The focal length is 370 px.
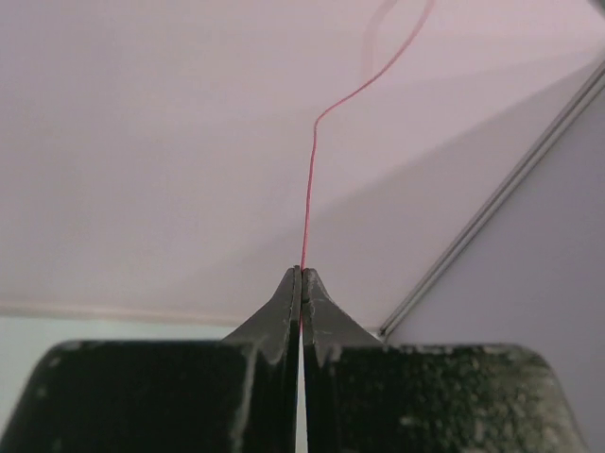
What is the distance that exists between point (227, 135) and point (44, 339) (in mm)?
499

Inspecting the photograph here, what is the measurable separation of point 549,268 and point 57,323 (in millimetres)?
1042

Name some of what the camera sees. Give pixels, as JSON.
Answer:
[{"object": "thin red cable", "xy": [309, 189]}]

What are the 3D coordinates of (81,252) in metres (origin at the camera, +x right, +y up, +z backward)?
(-0.413, -0.042, -0.676)

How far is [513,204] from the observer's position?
3.053ft

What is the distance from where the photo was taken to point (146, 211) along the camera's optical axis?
2.170ft

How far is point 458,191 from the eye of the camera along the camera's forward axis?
88.7 centimetres

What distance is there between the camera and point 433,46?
24.61 inches

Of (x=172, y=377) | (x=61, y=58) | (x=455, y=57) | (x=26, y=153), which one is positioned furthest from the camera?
(x=455, y=57)

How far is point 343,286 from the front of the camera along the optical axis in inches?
39.16

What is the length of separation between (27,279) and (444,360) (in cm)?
83.8

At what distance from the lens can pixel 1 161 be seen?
0.535 m

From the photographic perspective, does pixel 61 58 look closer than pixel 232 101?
Yes

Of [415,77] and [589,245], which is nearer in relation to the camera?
[415,77]

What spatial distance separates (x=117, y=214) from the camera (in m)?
0.648

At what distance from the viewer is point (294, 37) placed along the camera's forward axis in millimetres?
547

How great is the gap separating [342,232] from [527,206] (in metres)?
0.466

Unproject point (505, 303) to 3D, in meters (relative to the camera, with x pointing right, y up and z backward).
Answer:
(0.492, -0.182, -0.903)
